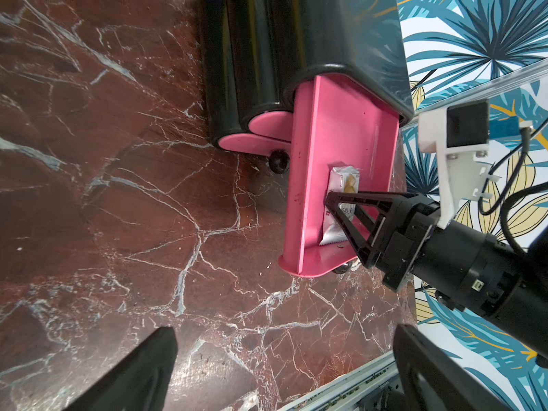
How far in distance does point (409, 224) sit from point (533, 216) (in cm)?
68.3

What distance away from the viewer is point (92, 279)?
198mm

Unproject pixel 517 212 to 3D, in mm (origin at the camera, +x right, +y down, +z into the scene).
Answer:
(660, 18, 590)

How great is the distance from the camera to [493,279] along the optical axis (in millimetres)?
158

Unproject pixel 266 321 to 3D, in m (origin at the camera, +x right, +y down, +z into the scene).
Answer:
(-0.009, 0.146, 0.309)

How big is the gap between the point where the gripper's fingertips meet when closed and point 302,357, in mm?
301

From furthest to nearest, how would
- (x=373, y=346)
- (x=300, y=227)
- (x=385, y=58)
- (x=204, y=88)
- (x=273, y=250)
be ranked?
(x=373, y=346) > (x=273, y=250) > (x=204, y=88) > (x=385, y=58) > (x=300, y=227)

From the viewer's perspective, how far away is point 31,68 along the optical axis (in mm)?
190

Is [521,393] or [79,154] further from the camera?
[521,393]

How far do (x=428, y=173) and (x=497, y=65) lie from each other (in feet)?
1.060

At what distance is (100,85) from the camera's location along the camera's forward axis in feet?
0.718

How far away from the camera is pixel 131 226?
0.724ft

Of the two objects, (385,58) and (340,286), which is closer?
(385,58)

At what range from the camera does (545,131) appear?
57.9 cm

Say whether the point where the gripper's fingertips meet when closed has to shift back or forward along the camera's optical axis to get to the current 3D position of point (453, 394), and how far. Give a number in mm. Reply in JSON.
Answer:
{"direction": "back", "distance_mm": 35}

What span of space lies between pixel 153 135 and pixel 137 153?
25 millimetres

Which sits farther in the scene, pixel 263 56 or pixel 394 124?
pixel 394 124

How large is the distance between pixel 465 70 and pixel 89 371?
0.975 meters

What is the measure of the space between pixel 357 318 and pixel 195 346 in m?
0.340

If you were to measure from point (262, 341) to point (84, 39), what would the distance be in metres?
0.354

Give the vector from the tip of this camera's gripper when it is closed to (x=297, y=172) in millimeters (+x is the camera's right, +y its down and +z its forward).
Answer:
(16, -76, 95)

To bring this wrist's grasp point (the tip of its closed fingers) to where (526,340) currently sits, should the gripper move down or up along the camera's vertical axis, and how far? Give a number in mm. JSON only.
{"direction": "down", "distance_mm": 36}

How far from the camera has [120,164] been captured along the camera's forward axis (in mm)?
221

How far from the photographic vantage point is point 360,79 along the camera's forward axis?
0.176 m

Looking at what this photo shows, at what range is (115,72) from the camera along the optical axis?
22.8 cm

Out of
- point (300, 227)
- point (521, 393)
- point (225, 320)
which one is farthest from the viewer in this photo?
point (521, 393)

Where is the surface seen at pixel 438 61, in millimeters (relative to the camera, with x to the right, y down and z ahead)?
(465, -381, 626)
